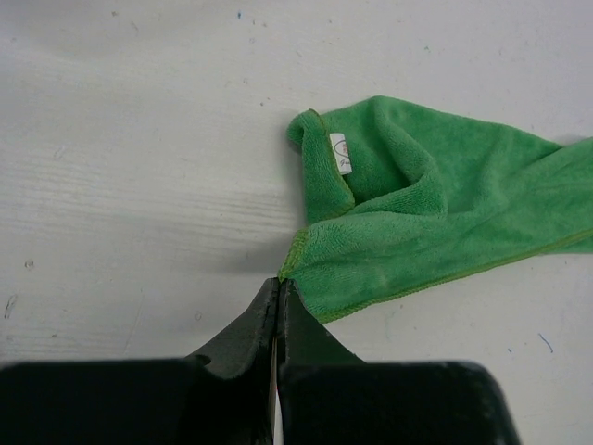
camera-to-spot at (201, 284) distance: 21.7 cm.
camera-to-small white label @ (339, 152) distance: 24.0 cm.
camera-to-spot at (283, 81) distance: 25.0 cm.
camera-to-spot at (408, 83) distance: 28.9 cm.
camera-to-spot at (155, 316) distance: 20.7 cm.
